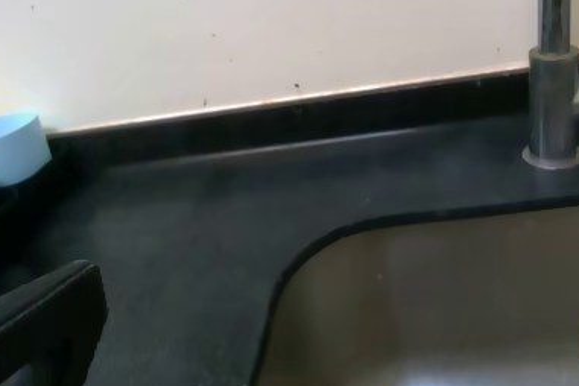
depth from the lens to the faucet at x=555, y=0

Roughly 13.8 in

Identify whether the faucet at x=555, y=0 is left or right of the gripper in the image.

Right

